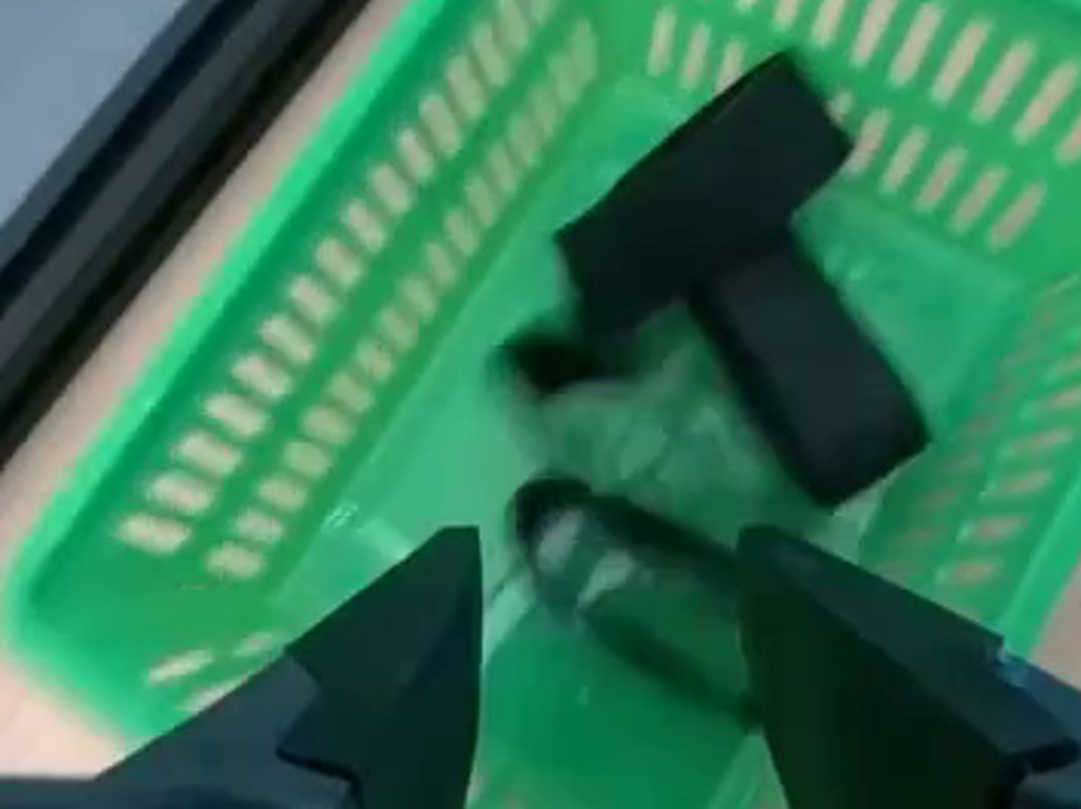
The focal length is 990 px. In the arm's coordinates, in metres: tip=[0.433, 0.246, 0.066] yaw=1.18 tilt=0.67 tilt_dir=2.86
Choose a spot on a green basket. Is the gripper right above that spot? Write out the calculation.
Green basket: at (1076, 129)
Going straight down, the gripper lands at: (618, 641)
Offset right in the image ≈ 0.071 m
Offset up in the image ≈ 0.069 m
Image right, in the arm's axes = (cos(yaw), sin(yaw)) = (cos(1.18), sin(1.18)) = (0.381, 0.925)
Image up, in the arm's axes = (-sin(yaw), cos(yaw)) = (-0.925, 0.381)
Move = offset right · image right + offset up · image up = 0.071 · (0.381, 0.925) + 0.069 · (-0.925, 0.381) = (-0.037, 0.092) m
Goal = tip + move = (0.433, 0.246) + (-0.037, 0.092) = (0.396, 0.338) m
Length of the move = √((-0.037)² + 0.092²) = 0.099 m
Lined up (within 0.02 m)? 0.099 ≥ 0.02, so no
